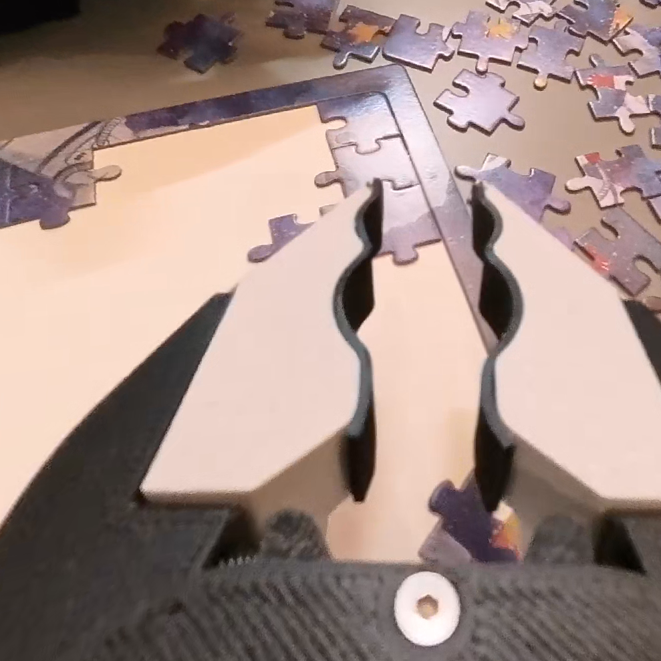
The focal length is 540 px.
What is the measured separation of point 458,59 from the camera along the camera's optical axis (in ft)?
0.774

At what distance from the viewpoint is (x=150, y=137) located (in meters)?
0.235

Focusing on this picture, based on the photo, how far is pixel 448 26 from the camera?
243 millimetres

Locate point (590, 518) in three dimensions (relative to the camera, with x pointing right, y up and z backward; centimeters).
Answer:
(3.1, -2.1, -6.4)

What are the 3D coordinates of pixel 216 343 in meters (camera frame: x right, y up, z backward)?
(-0.016, -0.001, -0.090)

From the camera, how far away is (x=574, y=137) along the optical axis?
21.5cm

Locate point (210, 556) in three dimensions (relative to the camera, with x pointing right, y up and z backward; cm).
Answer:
(-1.2, -2.3, -6.6)

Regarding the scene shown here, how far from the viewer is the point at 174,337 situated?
0.092 metres

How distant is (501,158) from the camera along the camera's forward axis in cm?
21.3

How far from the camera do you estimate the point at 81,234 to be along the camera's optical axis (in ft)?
0.729

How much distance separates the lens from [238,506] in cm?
7.0

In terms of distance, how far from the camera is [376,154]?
220 mm
